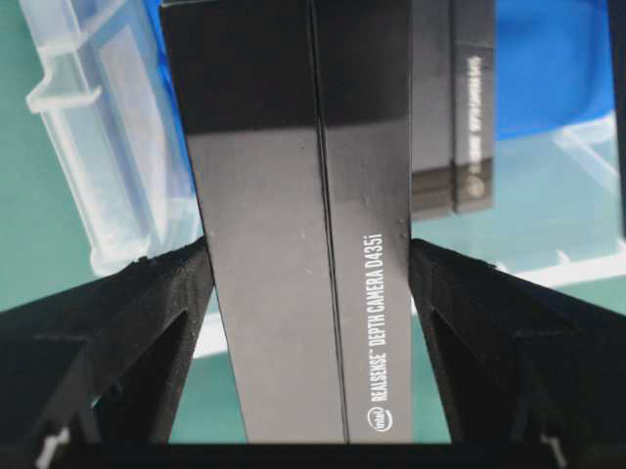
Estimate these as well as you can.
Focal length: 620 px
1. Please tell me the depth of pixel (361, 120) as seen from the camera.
0.141 meters
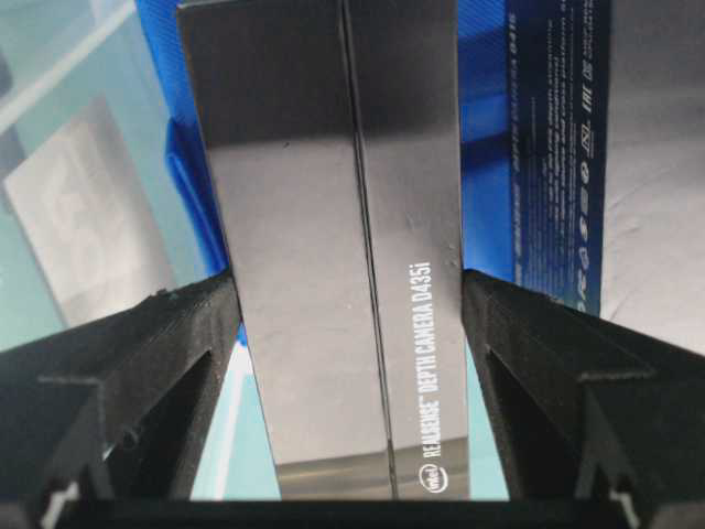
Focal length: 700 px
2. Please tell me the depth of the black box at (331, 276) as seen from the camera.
0.154 meters
